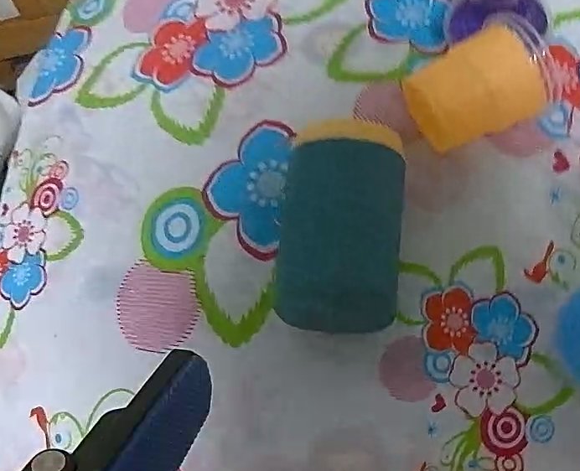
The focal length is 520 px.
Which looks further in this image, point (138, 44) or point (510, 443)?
point (138, 44)

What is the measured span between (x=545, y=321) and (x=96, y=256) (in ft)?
0.97

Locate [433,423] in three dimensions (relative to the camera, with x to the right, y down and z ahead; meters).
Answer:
(0.077, 0.108, 0.272)

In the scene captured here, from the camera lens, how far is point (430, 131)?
31.0 centimetres

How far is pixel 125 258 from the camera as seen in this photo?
335 mm

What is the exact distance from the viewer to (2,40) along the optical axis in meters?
0.74

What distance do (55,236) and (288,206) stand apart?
0.609 ft

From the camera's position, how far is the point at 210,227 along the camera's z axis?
13.19 inches

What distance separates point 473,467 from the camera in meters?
0.26

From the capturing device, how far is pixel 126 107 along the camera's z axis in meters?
0.38

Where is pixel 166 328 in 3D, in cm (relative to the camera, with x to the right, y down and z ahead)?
(-7.9, 5.8, 31.4)

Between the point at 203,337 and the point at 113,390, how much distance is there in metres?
0.07

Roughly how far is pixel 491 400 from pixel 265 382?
0.13 m

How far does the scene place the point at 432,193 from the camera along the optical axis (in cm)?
32.3

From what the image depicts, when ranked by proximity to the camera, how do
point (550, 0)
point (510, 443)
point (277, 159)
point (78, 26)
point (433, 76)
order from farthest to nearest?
point (78, 26) > point (550, 0) > point (277, 159) > point (433, 76) > point (510, 443)

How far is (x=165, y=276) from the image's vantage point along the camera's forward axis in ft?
1.07

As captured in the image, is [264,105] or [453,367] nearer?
[453,367]

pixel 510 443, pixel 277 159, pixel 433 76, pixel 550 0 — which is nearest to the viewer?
pixel 510 443

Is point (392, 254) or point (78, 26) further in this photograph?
point (78, 26)

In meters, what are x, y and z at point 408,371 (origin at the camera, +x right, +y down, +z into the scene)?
(0.066, 0.079, 0.285)

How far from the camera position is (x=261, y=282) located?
12.47 inches

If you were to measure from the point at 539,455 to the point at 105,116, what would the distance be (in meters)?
0.38

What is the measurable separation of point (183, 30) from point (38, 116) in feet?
0.47
